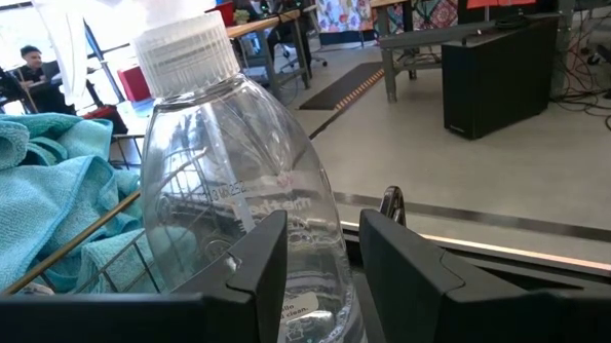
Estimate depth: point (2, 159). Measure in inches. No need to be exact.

9

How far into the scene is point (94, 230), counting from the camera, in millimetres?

231

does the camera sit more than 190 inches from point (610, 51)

No.

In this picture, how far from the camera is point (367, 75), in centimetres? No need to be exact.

381

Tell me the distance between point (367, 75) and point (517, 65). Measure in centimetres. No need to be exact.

198

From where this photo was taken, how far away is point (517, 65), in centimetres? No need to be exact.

196

